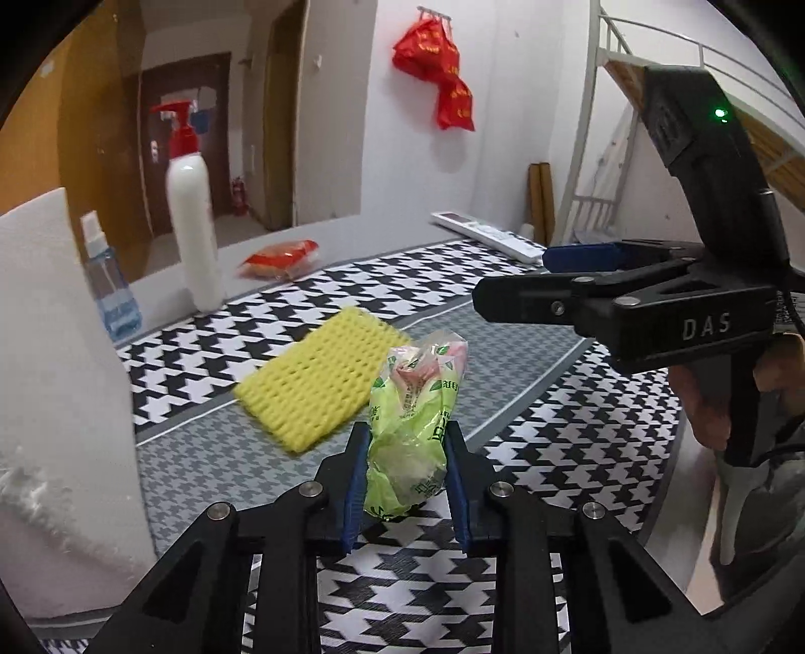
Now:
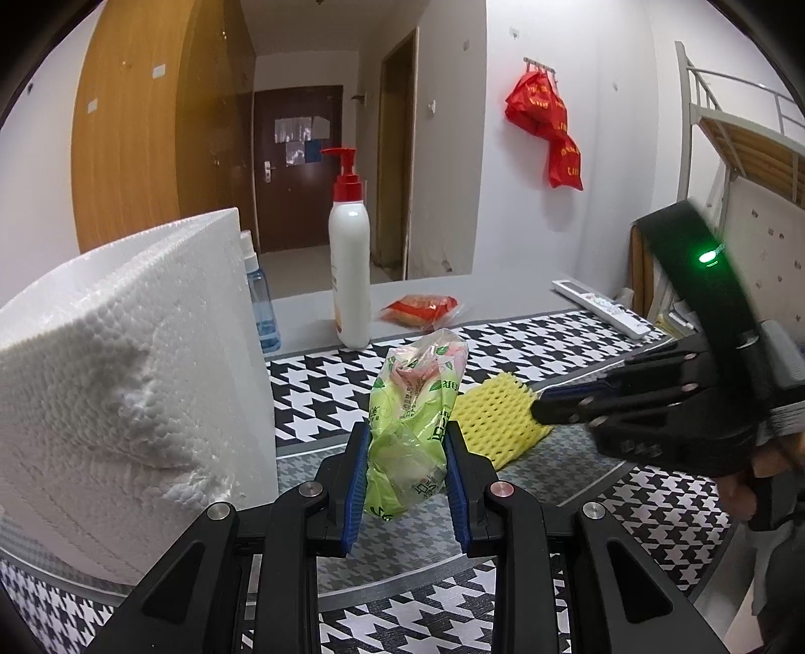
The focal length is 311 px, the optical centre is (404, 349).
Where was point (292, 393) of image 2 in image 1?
[148, 372]
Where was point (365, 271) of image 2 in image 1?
[206, 229]
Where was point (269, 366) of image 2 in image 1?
[130, 349]
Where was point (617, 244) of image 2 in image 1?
[514, 182]
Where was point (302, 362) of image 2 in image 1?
[159, 338]
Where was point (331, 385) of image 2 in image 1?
[183, 356]
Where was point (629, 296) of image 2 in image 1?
[530, 231]
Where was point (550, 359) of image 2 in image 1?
[424, 290]
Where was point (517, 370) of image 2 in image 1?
[383, 306]
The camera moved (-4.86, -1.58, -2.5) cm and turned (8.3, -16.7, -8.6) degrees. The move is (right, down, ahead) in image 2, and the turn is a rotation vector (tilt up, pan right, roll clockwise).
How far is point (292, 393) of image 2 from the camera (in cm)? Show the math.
In image 1: (148, 372)
Lens distortion: too large to triangulate
Estimated depth ≈ 26.0 cm
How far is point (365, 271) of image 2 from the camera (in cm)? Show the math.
In image 1: (206, 229)
Lens distortion: too large to triangulate
Estimated depth ≈ 28.2 cm
